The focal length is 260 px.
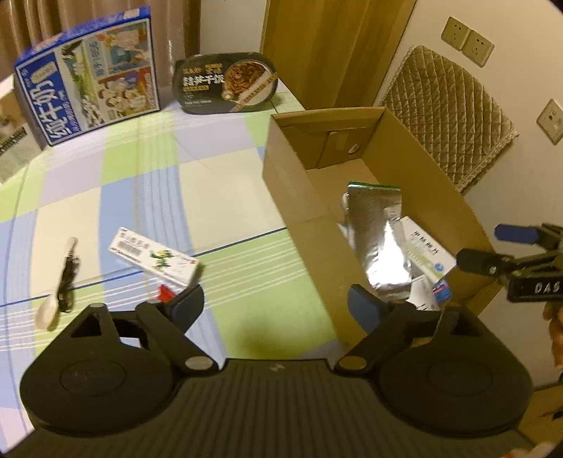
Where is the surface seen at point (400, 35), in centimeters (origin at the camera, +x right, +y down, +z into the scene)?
(40.5, -63.5, 61.2)

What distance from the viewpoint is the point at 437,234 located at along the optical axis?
359 mm

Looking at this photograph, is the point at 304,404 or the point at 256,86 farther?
the point at 256,86

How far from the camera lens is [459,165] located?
0.637 meters

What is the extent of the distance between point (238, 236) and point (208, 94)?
0.862ft

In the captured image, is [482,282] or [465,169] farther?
[465,169]

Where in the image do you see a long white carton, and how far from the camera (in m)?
(153, 255), 0.289 m

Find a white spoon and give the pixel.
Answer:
(45,313)

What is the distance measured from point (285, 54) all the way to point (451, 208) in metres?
0.532

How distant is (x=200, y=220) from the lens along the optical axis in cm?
34.9

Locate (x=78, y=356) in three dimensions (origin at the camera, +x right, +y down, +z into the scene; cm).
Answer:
(-5.5, 3.6, 5.0)

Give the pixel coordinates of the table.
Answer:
(148, 196)

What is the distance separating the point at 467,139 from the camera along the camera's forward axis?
0.570 m

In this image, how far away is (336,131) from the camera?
0.367 m

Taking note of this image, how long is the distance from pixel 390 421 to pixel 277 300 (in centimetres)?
28.0

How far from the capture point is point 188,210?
13.90 inches

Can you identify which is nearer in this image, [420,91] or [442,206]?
[442,206]

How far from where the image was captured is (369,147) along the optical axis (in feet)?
1.381

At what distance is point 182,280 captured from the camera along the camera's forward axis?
11.11 inches

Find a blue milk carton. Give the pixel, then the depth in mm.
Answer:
[91, 76], 297 mm

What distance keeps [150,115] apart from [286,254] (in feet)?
1.219

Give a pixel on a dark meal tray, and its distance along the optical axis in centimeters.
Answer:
[225, 82], 39.2 centimeters
